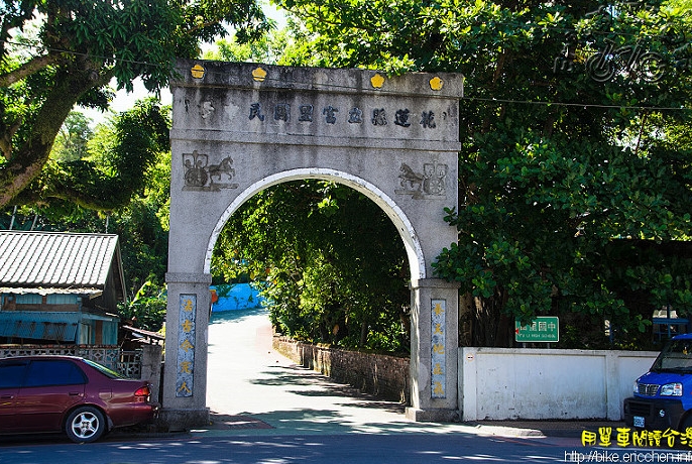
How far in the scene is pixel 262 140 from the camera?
14.1 metres

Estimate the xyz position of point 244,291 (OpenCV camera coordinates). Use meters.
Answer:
(-7.93, 4.62, 56.78)

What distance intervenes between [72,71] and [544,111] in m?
9.55

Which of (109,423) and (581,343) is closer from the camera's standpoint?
(109,423)

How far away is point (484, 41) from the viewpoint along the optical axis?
14.5 metres

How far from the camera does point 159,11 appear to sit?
1240 cm

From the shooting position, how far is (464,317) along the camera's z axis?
17440mm

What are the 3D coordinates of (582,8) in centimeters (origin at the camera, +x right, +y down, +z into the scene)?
(509, -480, 1558)

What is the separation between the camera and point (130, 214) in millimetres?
40114

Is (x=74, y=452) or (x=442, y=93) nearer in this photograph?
(x=74, y=452)

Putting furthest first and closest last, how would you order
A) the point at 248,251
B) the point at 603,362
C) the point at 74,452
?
1. the point at 248,251
2. the point at 603,362
3. the point at 74,452

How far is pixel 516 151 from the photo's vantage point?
14.0 meters

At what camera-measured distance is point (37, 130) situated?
44.2 feet

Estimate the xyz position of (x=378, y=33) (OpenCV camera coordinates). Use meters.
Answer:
(0.72, -4.36, 15.97)

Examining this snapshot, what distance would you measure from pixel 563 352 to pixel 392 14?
25.7ft

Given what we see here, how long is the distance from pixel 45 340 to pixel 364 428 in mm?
8191

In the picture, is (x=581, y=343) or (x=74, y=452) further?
(x=581, y=343)

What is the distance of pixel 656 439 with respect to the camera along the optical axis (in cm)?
1135

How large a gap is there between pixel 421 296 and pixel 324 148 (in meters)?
3.51

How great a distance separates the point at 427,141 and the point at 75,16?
701cm

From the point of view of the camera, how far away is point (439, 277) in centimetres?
1445

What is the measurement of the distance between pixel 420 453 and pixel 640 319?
5.96 m

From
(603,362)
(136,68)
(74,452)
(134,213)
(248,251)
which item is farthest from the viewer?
(134,213)
